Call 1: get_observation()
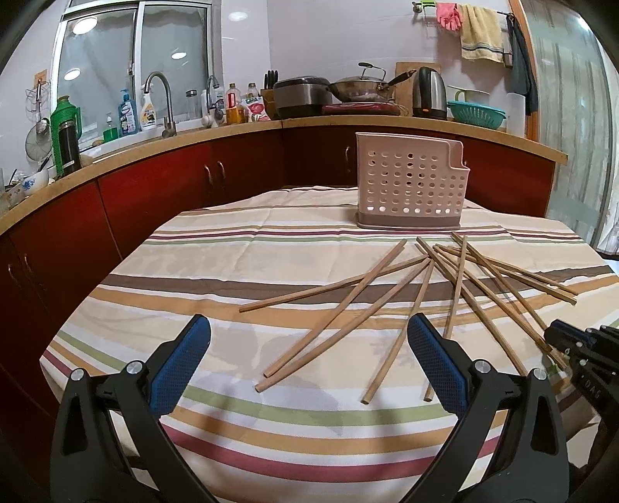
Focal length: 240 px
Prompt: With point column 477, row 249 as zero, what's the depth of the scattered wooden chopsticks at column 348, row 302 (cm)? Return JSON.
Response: {"result_cm": -6.5}

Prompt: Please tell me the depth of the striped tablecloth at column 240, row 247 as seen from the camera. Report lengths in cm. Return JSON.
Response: {"result_cm": 34.2}

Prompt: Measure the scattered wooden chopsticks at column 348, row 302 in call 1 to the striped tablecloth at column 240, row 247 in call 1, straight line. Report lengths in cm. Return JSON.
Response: {"result_cm": 18.7}

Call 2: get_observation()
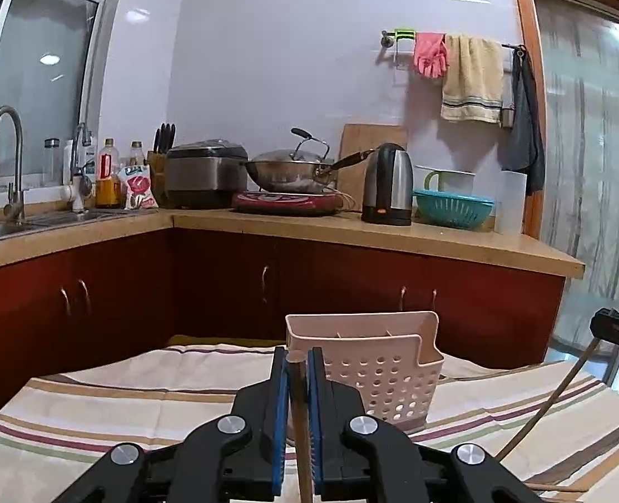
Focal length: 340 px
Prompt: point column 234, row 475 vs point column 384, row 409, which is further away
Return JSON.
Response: {"result": "point column 384, row 409"}

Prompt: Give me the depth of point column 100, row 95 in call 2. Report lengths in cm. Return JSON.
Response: {"result_cm": 119.4}

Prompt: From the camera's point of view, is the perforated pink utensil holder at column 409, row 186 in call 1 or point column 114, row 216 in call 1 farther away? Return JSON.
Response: {"result": "point column 114, row 216 in call 1"}

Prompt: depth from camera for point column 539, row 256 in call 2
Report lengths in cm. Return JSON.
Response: {"result_cm": 66.2}

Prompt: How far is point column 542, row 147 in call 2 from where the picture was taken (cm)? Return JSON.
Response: {"result_cm": 99.3}

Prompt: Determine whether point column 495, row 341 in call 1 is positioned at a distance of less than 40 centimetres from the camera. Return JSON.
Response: {"result": true}

